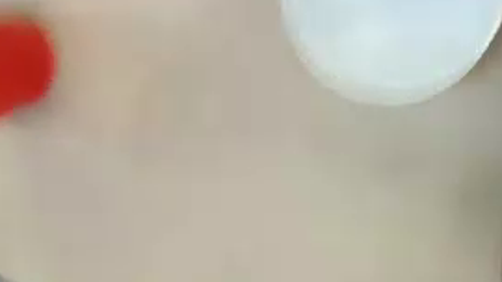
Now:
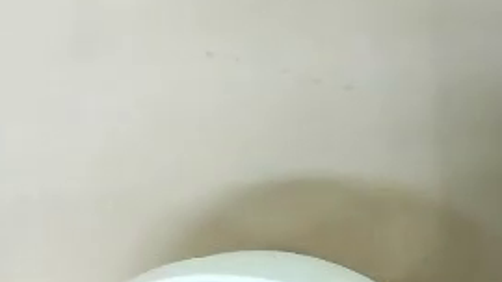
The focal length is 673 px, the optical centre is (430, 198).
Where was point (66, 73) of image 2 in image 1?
out of view
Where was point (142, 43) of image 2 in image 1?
out of view
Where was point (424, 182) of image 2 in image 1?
out of view
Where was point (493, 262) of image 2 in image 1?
out of view
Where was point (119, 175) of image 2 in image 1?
out of view
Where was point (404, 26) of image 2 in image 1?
out of view
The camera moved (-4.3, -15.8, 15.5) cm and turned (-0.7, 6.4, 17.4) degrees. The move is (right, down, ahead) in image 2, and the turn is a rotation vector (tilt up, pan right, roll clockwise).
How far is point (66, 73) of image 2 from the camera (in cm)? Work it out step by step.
In image 1: out of view, so can't triangulate
Estimated depth ~ 16.2 cm
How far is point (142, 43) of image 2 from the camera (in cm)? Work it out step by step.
In image 1: out of view, so can't triangulate
Estimated depth ~ 15.9 cm
